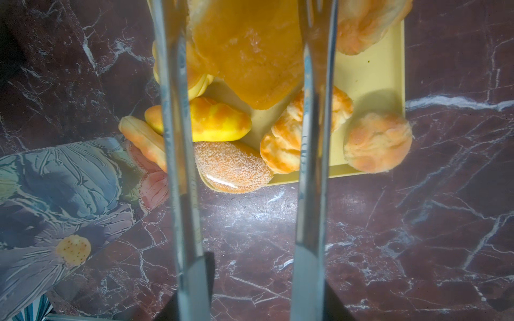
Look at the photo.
### The yellow tray @ <370, 74> is to the right of the end effector, true? Answer in JSON.
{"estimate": true}

### Where is the bun @ <379, 134> left-right relative to the gripper fingers, and how far? Use centimeters. Answer in JSON. Positive means right.
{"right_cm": 13.1}

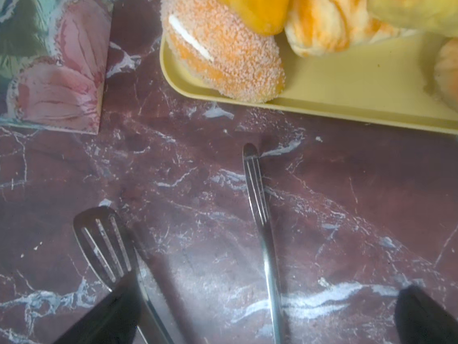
### The yellow tray @ <370, 83> is to the right of the end effector, true? Answer in JSON.
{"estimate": true}

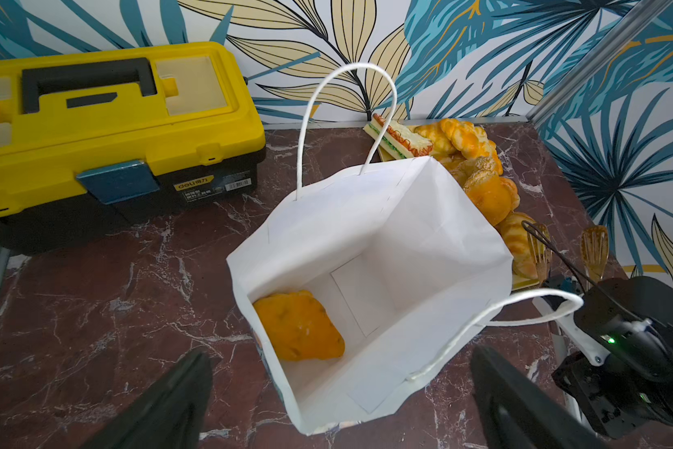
### The paper bag @ <383, 239> is to the right of the end effector, true? Answer in JSON.
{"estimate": true}

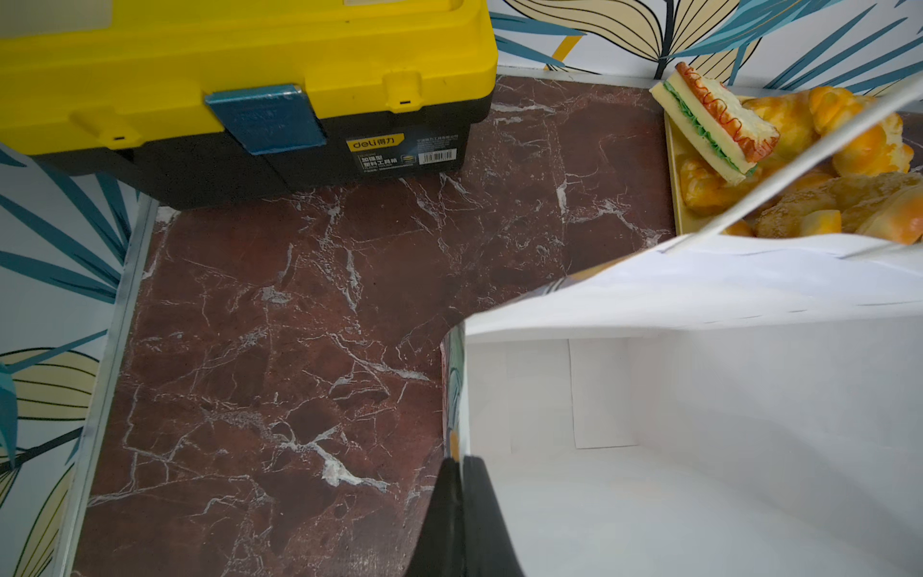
### The layered sandwich @ <732, 137> is to the right of the end effector, true? Answer in JSON.
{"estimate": true}

